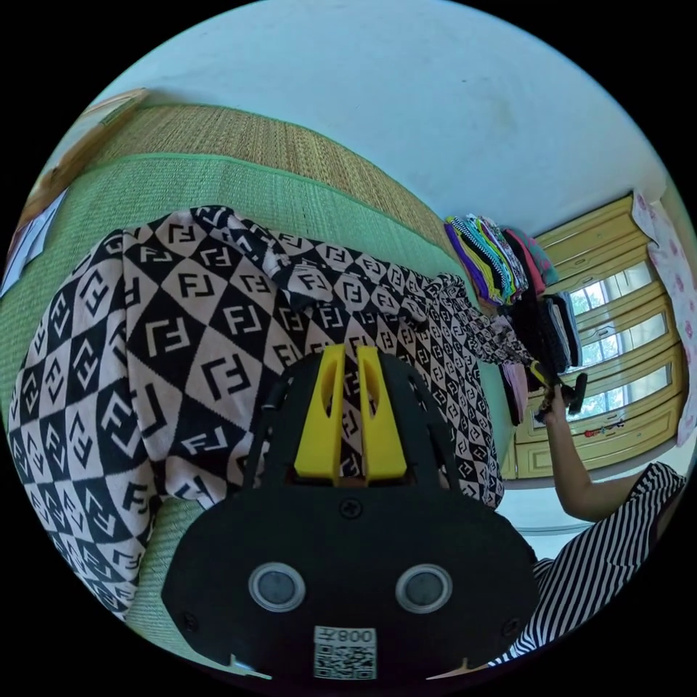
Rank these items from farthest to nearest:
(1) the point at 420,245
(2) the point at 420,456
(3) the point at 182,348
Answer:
1. (1) the point at 420,245
2. (3) the point at 182,348
3. (2) the point at 420,456

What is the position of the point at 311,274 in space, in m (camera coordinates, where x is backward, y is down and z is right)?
(-0.200, -0.084, -0.044)

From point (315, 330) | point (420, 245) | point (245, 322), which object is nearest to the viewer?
point (245, 322)

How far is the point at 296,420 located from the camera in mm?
78

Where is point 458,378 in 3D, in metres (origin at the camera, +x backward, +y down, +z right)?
(-0.392, 0.049, 0.217)

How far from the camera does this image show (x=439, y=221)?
0.796 m

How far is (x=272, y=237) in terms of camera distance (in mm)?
181

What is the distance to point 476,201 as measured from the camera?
74.3cm

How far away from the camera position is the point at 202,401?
100mm

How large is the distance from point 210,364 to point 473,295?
90.5cm

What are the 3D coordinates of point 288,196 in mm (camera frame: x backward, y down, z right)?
(-241, -236, -98)

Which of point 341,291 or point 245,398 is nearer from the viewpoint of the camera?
point 245,398

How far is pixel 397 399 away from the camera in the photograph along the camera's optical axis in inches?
3.44

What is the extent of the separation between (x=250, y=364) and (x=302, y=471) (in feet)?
0.321

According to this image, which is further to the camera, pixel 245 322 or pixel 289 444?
pixel 245 322

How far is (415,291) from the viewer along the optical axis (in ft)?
1.147

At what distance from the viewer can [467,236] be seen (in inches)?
28.72

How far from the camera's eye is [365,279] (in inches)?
10.29

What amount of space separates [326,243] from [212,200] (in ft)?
0.512

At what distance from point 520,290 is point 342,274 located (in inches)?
34.26

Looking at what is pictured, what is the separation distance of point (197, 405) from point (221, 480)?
0.166ft

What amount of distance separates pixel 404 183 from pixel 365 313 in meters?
0.727

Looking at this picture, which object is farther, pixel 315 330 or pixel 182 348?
pixel 315 330
